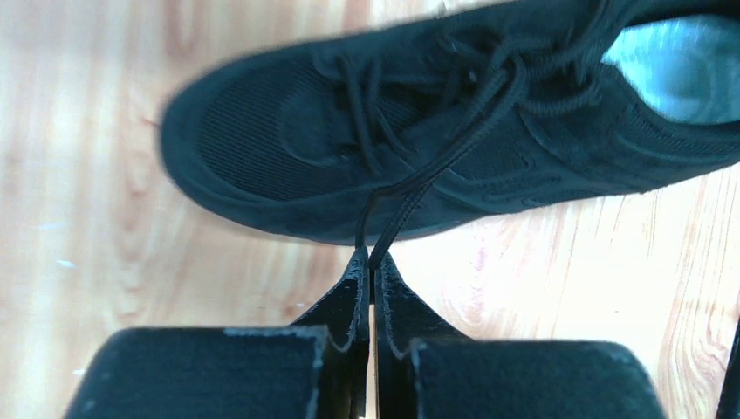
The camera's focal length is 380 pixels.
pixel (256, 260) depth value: 21.9 centimetres
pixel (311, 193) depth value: 15.7 centimetres
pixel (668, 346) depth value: 23.6 centimetres
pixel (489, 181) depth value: 14.9 centimetres
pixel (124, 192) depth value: 21.2 centimetres
